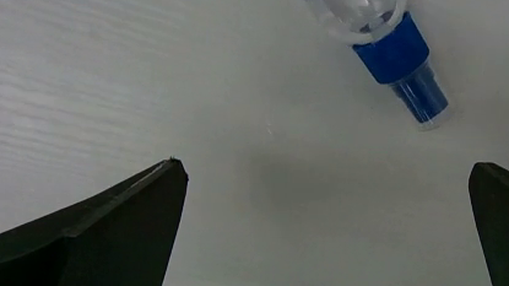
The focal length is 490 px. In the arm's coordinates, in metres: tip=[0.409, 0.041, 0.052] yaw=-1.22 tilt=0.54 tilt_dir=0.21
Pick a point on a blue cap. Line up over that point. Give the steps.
Blue cap: at (394, 52)
Going straight down, the gripper lands at: (316, 118)
Gap right in the picture ≈ 0.024 m
Gap up in the picture ≈ 0.032 m
Picture right, in the arm's axes = (cos(yaw), sin(yaw)) = (cos(-1.22), sin(-1.22)) = (0.344, -0.939)
Picture up, in the arm's axes = (-sin(yaw), cos(yaw)) = (0.939, 0.344)
Move = gap right * picture right + gap up * picture up = 0.024 * (0.344, -0.939) + 0.032 * (0.939, 0.344) = (0.038, -0.012) m
Target = tip + move = (0.409, 0.041) + (0.038, -0.012) = (0.447, 0.029) m
Length of the move = sqrt(0.038^2 + (-0.012)^2) = 0.040 m
Lined up to begin with (within 0.02 m)? 0.040 >= 0.02, so no
